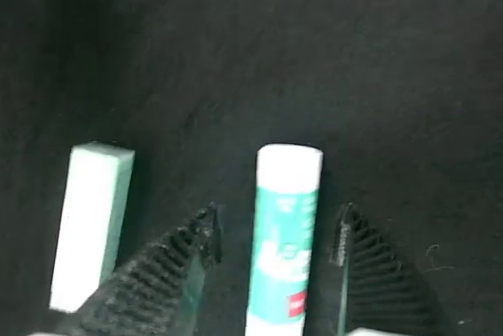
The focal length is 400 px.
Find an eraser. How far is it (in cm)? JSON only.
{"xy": [93, 224], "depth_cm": 14.1}
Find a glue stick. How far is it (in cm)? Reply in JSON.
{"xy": [282, 259], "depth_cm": 13.2}
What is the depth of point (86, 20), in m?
0.139
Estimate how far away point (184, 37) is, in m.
0.138
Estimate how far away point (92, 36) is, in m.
0.140
